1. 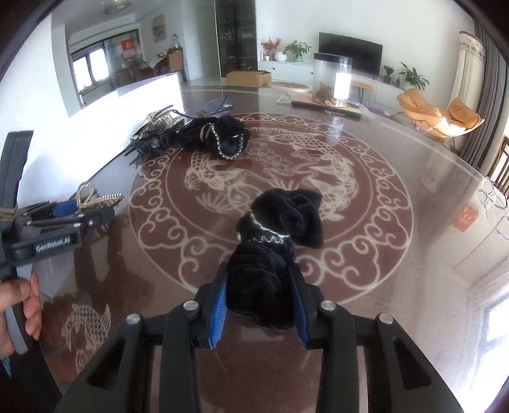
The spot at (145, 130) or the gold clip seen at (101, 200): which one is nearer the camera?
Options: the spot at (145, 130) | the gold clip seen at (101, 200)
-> the gold clip seen at (101, 200)
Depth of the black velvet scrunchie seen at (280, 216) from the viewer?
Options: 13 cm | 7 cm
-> 13 cm
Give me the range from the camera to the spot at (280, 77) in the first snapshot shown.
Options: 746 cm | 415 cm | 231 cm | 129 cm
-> 231 cm
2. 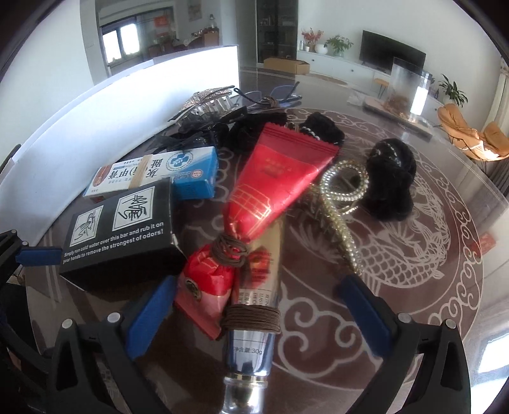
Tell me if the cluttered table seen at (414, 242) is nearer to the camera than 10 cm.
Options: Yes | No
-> No
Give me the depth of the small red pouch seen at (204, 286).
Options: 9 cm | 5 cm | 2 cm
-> 9 cm
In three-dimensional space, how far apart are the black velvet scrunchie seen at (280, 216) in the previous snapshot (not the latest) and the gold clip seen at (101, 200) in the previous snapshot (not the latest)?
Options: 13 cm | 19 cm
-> 19 cm
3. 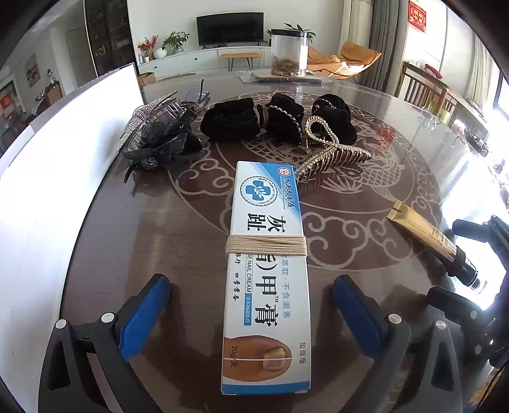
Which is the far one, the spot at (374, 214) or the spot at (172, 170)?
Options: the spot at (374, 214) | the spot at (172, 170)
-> the spot at (172, 170)
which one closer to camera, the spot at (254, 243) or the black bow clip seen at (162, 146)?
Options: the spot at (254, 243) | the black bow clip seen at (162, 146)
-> the spot at (254, 243)
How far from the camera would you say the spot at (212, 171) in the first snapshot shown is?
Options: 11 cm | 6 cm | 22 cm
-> 22 cm
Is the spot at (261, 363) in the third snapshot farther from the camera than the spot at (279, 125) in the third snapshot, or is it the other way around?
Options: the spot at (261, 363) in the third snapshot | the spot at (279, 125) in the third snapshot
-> the spot at (279, 125) in the third snapshot
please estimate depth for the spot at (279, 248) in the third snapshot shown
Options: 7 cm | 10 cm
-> 10 cm
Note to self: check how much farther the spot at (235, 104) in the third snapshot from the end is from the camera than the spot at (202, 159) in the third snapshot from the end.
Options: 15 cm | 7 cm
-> 15 cm
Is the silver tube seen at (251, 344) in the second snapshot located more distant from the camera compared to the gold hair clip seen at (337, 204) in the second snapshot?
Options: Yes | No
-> No
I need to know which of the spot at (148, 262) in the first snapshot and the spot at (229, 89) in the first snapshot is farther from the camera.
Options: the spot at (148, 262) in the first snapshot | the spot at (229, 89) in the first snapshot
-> the spot at (229, 89) in the first snapshot
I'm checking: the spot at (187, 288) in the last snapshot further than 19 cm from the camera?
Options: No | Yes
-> No
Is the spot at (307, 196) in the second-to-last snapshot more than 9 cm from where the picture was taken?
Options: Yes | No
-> Yes
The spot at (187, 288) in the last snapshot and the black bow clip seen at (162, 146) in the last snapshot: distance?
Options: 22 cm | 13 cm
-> 13 cm
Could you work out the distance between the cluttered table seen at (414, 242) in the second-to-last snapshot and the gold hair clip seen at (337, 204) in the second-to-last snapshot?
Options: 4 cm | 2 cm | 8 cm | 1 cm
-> 8 cm
